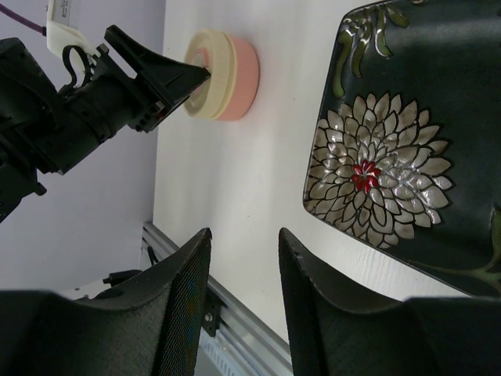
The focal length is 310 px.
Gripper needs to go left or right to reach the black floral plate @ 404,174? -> It's right for the black floral plate @ 404,174.
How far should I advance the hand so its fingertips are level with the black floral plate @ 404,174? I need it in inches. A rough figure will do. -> 3in ahead.
